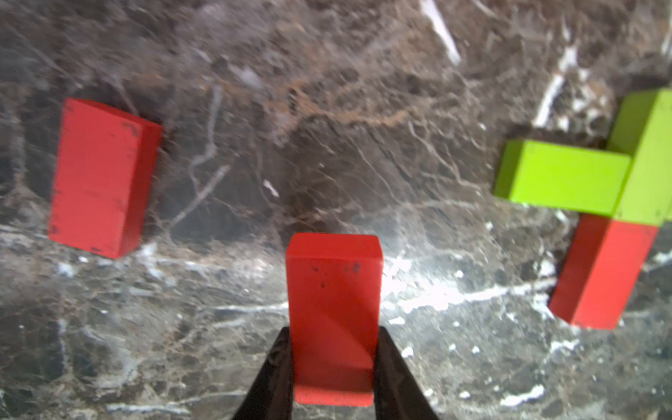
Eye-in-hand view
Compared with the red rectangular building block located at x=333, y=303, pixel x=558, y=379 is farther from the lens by 9.3 cm.
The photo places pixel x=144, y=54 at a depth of 10.5 cm.
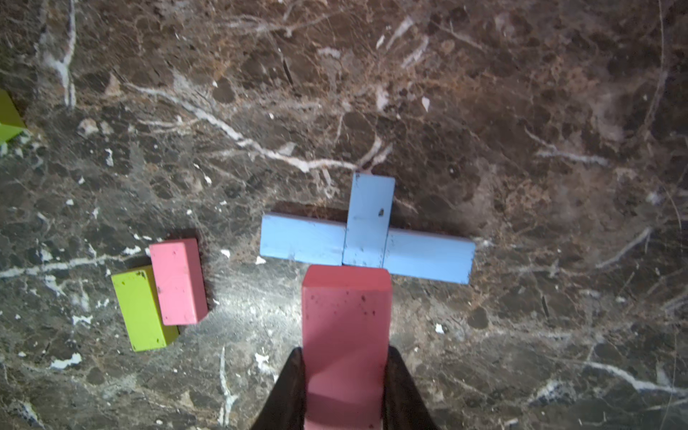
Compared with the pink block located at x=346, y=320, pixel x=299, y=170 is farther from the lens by 10.1 cm.
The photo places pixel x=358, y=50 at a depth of 16.5 cm.
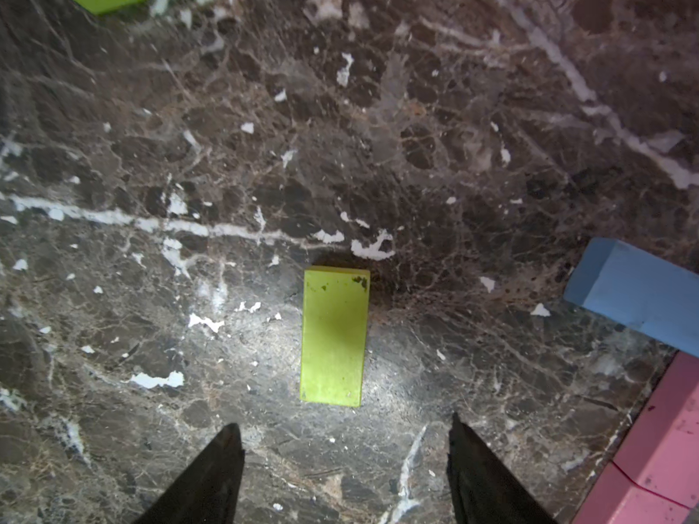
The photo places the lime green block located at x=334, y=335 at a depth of 13.3 cm.
